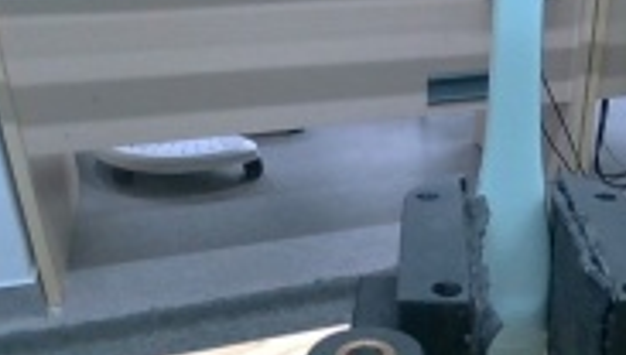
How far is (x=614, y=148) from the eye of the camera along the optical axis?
1921 millimetres

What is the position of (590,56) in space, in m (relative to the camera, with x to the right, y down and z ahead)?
(0.622, -0.275, 1.603)

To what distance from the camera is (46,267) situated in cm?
159.0

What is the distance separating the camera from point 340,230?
1846 millimetres

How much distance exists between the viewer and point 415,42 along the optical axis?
5.038 ft

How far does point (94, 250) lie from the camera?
183.3 centimetres

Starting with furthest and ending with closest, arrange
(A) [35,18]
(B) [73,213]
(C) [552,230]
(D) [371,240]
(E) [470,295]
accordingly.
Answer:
1. (B) [73,213]
2. (D) [371,240]
3. (A) [35,18]
4. (C) [552,230]
5. (E) [470,295]

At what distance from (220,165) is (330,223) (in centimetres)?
40.2

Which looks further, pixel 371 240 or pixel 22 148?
pixel 371 240

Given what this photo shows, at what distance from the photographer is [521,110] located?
0.096 m

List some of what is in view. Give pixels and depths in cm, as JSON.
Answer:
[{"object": "toothbrush", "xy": [514, 46], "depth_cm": 9.4}]

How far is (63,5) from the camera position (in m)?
1.410

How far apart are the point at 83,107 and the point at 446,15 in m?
0.730

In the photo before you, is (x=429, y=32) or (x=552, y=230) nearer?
(x=552, y=230)

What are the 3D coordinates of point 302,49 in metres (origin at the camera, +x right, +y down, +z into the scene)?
(-0.014, -0.254, 1.508)

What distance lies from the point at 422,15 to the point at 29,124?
783 millimetres

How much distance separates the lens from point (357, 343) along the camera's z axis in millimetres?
73

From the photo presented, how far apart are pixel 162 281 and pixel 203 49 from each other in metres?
0.531
